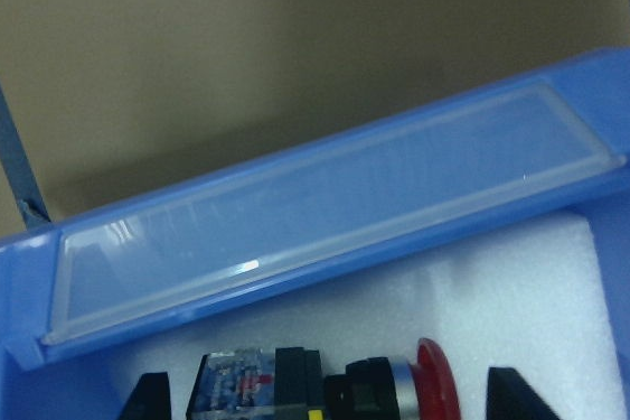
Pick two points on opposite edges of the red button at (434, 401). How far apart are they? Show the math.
Physical span ~ 1.1 cm
Opposite edges: (419, 404), (457, 398)
Apparent span = sqrt((457 - 419)**2 + (404 - 398)**2) = 38 px
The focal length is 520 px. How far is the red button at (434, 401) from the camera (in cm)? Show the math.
Depth = focal length * physical span / apparent span = 520 * 1.1 / 38 = 15.1 cm
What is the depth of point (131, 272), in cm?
14.0
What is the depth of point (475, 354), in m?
0.182
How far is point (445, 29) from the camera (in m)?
0.187
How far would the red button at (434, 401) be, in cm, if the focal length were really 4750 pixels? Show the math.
Depth = focal length * physical span / apparent span = 4750 * 1.1 / 38 = 137.5 cm
